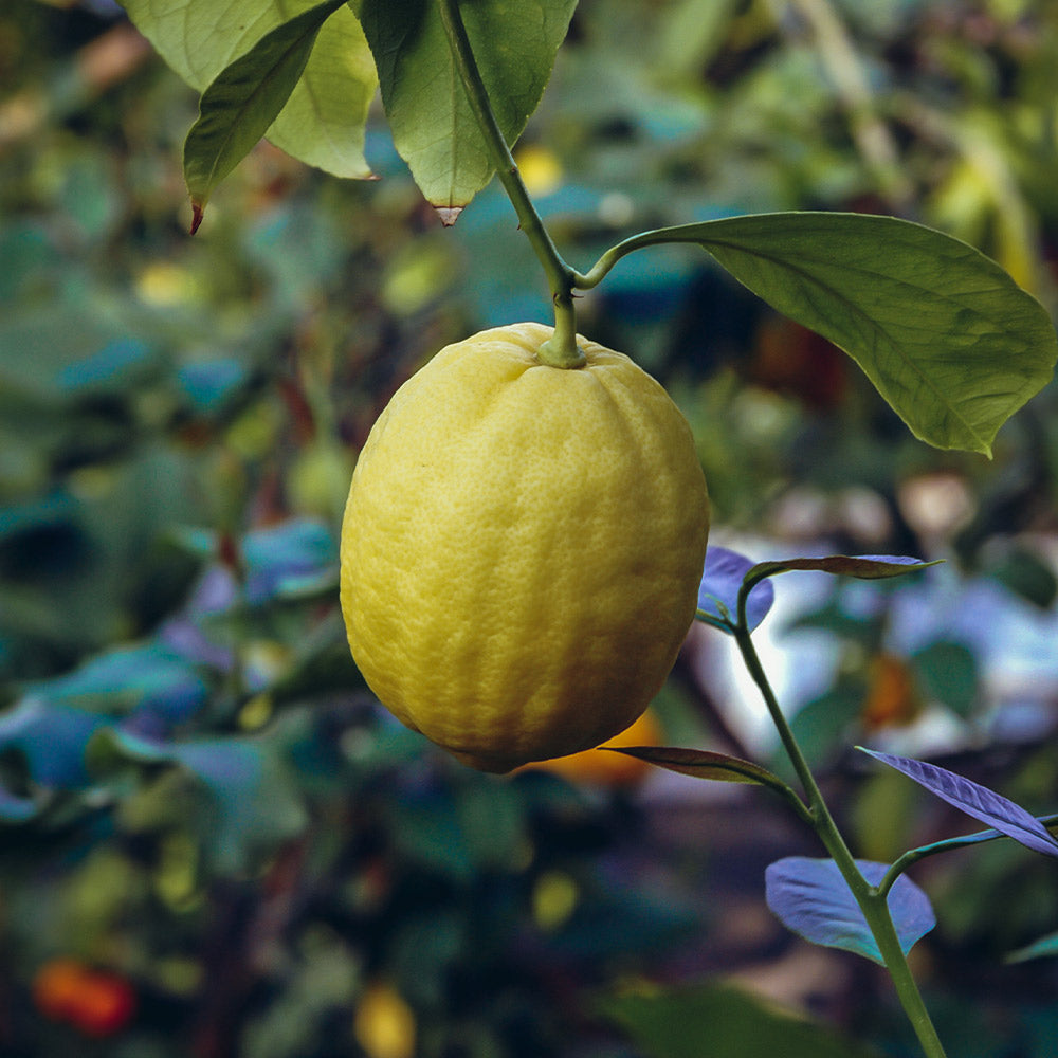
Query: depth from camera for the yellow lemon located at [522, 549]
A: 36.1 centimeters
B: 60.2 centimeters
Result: A
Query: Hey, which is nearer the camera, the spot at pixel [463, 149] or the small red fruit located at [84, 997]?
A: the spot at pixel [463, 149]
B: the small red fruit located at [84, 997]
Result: A
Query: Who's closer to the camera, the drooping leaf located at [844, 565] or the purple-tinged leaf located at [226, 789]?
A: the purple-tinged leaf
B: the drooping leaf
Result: B
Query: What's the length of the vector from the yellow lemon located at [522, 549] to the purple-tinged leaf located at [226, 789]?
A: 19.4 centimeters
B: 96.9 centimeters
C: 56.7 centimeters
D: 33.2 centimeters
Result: A
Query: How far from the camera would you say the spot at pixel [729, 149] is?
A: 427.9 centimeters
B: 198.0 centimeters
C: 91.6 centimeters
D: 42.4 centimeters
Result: C
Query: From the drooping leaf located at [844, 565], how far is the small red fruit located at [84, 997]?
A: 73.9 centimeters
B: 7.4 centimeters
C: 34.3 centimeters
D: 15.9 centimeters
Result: A
